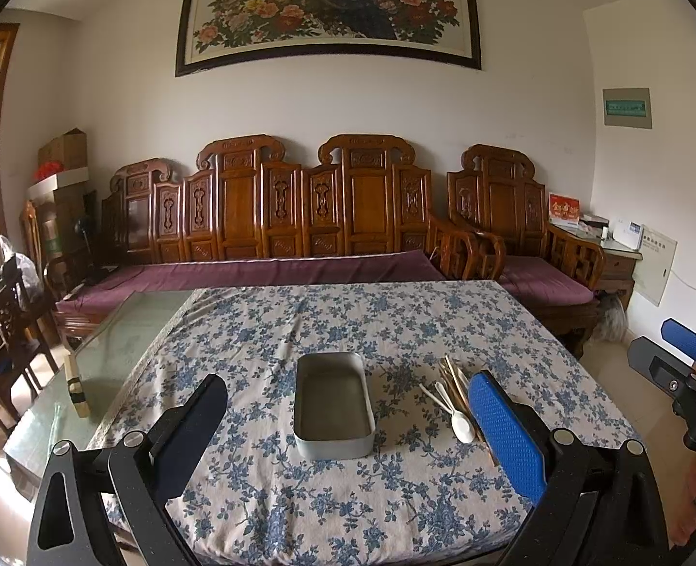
**What distance is point [359, 131] from the camera at?**
1.48 meters

**Depth to point [390, 93], please.**
1.40 meters

**please estimate depth for point [126, 228]**
1.51 meters

**Between point [278, 193] and point [509, 309], which is further from where the shot was taken?**
Point [278, 193]

